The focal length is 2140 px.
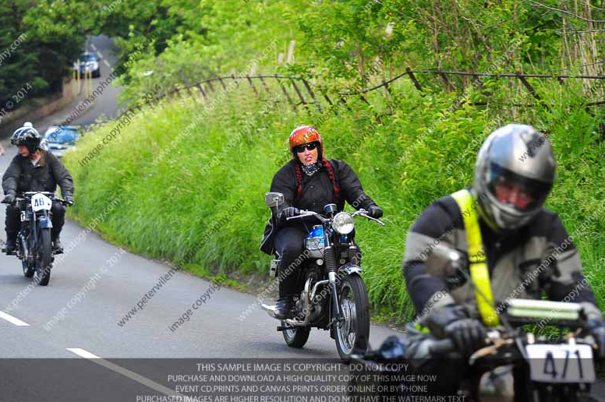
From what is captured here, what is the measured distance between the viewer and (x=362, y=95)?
3076 centimetres

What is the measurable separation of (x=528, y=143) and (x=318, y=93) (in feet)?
94.1

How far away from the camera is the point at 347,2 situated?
104ft

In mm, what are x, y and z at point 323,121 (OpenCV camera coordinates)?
(308, -1180, 31968)

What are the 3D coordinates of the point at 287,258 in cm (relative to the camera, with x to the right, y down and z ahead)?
(-13, 49, 1847)

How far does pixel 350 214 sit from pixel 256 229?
40.1 ft

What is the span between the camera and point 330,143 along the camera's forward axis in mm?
31468

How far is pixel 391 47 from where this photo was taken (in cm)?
3290

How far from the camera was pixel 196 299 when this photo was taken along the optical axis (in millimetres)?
26360

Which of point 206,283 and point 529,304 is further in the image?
point 206,283

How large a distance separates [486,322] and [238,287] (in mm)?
20262

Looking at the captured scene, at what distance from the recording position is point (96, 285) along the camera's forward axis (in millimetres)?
28407

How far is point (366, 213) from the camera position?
18344 millimetres

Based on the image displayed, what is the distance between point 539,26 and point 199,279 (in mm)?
6010

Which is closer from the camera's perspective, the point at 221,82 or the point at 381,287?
the point at 381,287

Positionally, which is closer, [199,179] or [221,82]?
[199,179]

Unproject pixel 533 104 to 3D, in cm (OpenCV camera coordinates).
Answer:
(270, -113, 2500)

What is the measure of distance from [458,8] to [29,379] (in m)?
13.9

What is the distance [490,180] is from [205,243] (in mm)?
24361

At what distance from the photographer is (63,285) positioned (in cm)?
2803

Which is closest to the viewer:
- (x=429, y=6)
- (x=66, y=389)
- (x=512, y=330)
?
(x=512, y=330)

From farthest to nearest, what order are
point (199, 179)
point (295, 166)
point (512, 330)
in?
point (199, 179) → point (295, 166) → point (512, 330)

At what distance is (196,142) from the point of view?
42.1 metres
